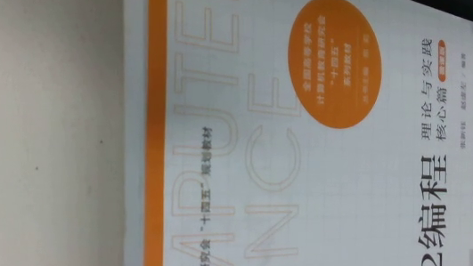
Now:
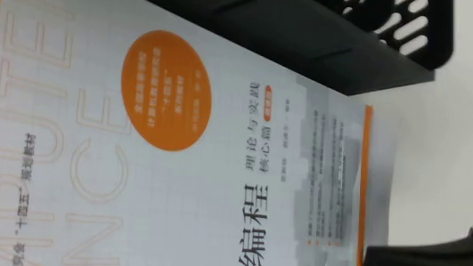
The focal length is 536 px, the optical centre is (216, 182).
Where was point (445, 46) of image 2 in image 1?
out of view
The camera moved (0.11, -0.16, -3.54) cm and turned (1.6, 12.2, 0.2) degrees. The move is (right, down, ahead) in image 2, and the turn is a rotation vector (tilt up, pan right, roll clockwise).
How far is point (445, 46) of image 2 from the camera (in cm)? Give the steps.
Match in image 1: out of view, so can't triangulate
Depth by eye ≈ 38.7 cm
